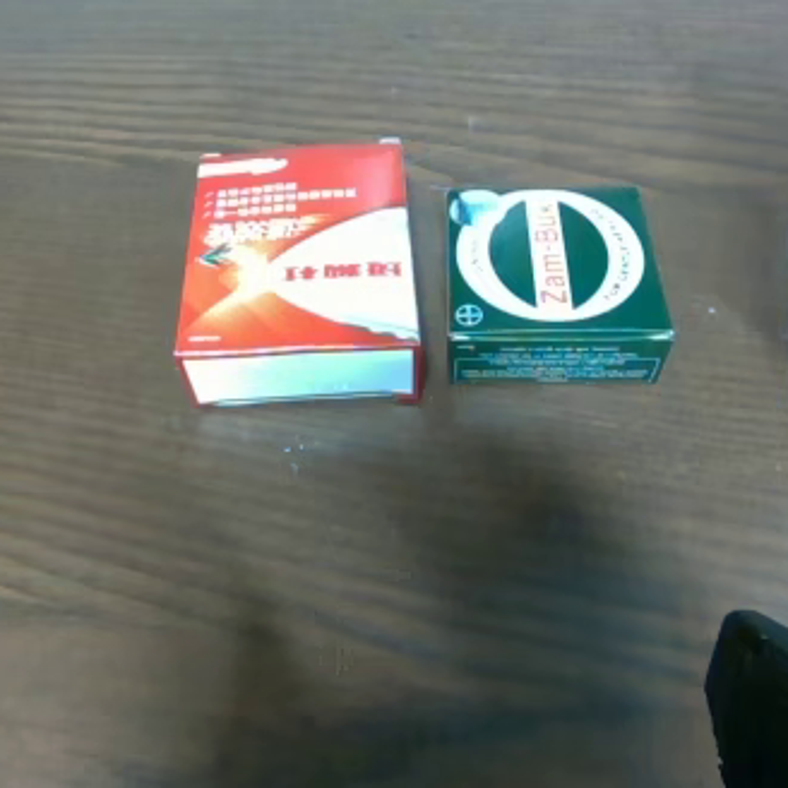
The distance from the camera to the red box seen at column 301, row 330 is 22.6 centimetres.
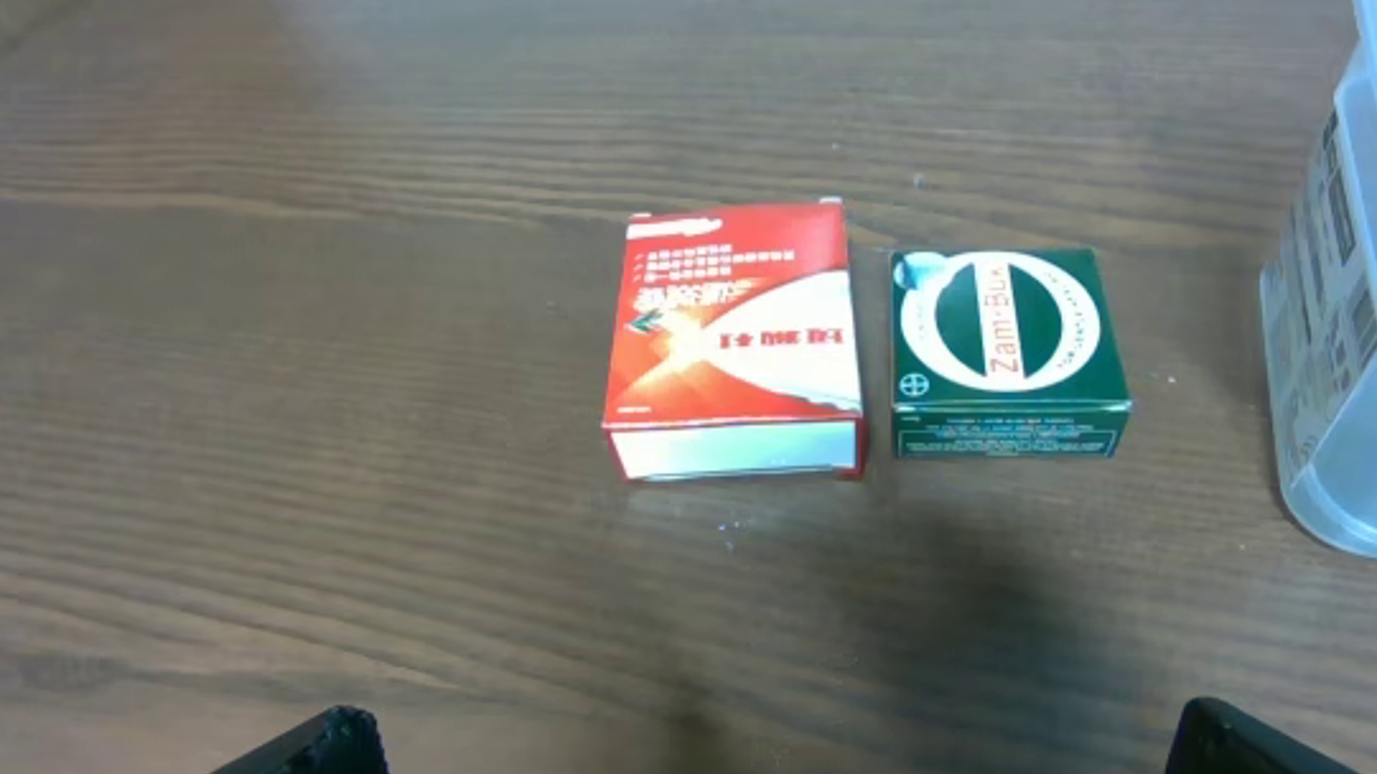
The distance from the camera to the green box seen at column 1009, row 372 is 22.6 centimetres.
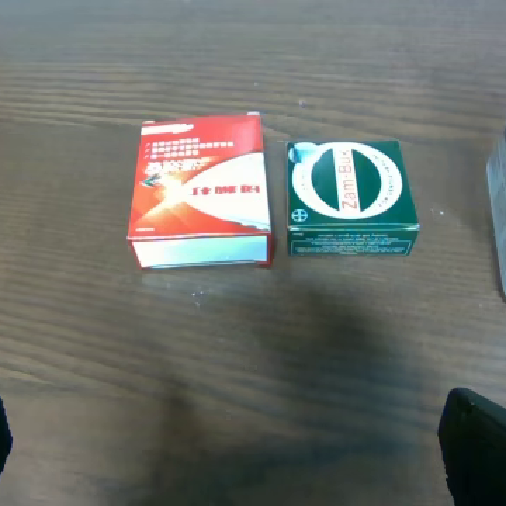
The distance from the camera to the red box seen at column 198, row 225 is 22.6 centimetres.
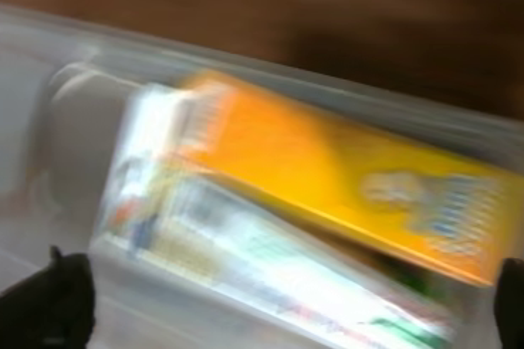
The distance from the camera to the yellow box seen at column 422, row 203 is 16.8 centimetres.
